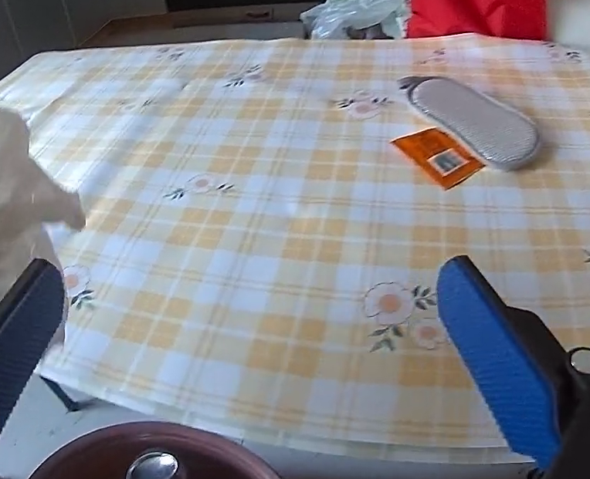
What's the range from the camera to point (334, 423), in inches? 11.5 inches
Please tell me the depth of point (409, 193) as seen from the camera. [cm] 43.5 centimetres
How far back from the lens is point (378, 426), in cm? 28.6 centimetres
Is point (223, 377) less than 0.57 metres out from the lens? yes
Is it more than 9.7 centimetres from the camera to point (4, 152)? yes
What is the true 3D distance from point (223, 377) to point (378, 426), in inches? 4.3 inches
